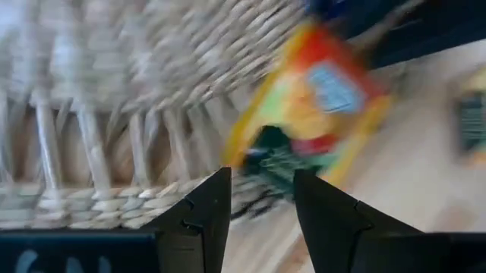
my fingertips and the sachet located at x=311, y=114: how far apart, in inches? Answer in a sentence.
The straight-line distance between the gripper tips and the sachet located at x=311, y=114 is 1.5 in.
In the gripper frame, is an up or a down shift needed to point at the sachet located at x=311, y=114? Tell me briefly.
The gripper should go up.
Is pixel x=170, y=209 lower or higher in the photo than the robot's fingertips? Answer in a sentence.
In the photo, pixel x=170, y=209 appears lower than the robot's fingertips.
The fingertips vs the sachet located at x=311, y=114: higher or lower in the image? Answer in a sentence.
In the image, the fingertips appear lower than the sachet located at x=311, y=114.
